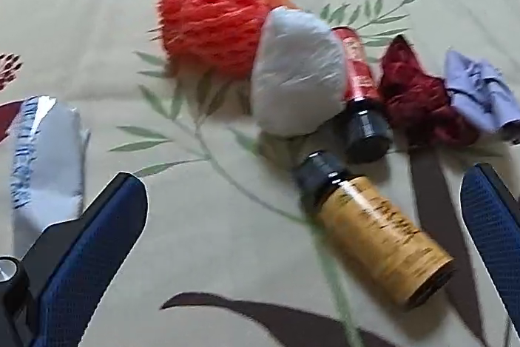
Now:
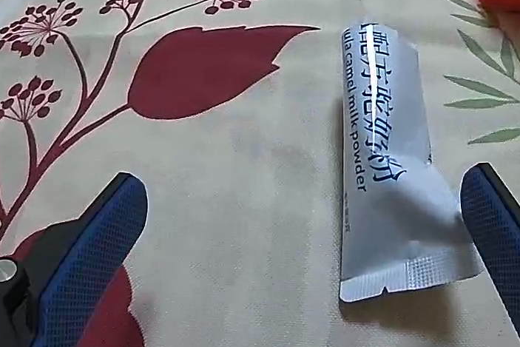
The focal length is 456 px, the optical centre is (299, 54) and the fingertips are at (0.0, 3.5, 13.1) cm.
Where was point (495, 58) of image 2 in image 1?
[165, 104]
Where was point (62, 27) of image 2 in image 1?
out of view
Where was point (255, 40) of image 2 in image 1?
out of view
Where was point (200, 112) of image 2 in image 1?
out of view
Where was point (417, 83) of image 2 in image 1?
[71, 137]
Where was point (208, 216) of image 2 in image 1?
out of view
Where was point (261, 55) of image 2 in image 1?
[0, 126]
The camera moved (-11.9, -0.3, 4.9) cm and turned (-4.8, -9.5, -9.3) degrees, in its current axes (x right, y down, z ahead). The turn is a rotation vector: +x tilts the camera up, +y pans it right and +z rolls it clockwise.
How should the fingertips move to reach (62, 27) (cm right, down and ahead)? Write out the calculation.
Match in image 1: out of view, so can't triangulate
Estimated depth ≈ 21.9 cm
Right of the camera ≈ -12.6 cm
Down from the camera ≈ -1.5 cm
From the fingertips = (right, down, depth) - fingertips = (-12.6, -1.5, 21.9) - (0.0, 3.5, 13.1) = (-12.6, -5.0, 8.8) cm
Would closing now pinch that exact spot? no
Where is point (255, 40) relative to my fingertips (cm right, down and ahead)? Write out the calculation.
Match in image 1: out of view, so can't triangulate
Estimated depth ≈ 20.3 cm
Right of the camera = (x - centre x) × depth / focal length = (255 - 299) × 20.3 / 456 = -2.0 cm
Down from the camera = (y - centre y) × depth / focal length = (40 - 54) × 20.3 / 456 = -0.6 cm
From the fingertips = (right, down, depth) - fingertips = (-2.0, -0.6, 20.3) - (0.0, 3.5, 13.1) = (-2.0, -4.1, 7.2) cm
Would closing now pinch that exact spot? no
